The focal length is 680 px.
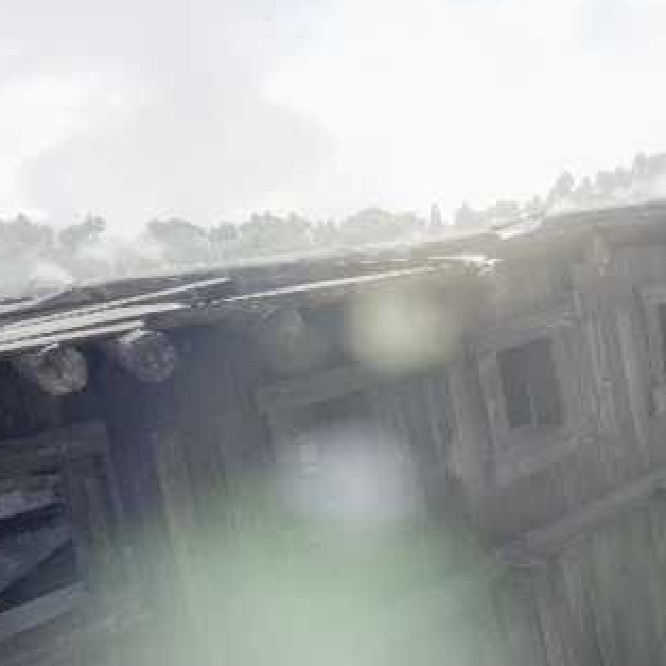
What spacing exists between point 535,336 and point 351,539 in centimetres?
264

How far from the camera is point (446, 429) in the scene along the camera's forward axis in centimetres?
587

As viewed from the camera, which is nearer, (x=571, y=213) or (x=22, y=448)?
(x=22, y=448)

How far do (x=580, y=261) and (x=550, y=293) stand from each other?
0.50 meters

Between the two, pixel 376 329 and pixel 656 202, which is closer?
pixel 376 329

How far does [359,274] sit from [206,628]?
2.90 m

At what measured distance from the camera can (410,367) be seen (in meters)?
5.81

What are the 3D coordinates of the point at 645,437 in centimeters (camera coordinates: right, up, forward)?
(343, -116, 714)

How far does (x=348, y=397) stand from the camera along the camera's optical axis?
586 centimetres

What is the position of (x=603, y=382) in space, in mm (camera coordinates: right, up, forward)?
(2829, -535, 6874)

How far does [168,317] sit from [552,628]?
16.1ft

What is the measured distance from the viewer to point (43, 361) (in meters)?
3.33

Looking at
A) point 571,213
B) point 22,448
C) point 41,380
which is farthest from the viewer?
point 571,213

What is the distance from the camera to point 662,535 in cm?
715

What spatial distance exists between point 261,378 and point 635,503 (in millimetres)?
4300

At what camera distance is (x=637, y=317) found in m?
7.17

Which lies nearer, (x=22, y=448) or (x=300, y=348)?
(x=22, y=448)

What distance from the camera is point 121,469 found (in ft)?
15.2

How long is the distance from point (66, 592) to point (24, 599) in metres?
4.23

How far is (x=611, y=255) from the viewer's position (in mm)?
7039

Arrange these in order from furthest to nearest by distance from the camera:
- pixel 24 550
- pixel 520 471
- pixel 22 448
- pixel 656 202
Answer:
1. pixel 24 550
2. pixel 656 202
3. pixel 520 471
4. pixel 22 448

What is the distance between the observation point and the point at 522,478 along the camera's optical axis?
6192 millimetres

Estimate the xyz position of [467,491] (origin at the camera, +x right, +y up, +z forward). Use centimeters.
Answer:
(123, -144, 596)
